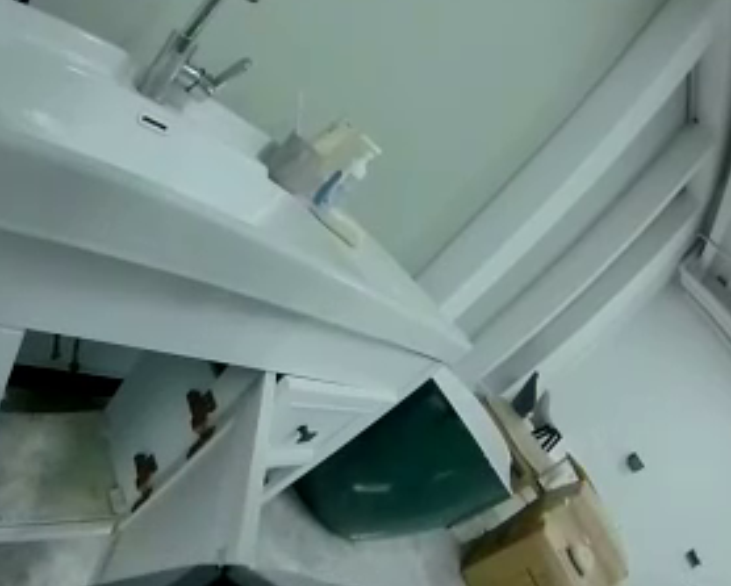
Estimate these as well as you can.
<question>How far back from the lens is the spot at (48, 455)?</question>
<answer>The spot at (48, 455) sits about 48.5 cm away.</answer>
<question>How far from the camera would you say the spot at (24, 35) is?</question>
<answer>I'd estimate 37.4 cm.</answer>
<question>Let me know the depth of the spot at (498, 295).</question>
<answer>Estimated at 242.3 cm.</answer>
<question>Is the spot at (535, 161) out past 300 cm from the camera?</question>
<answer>No</answer>
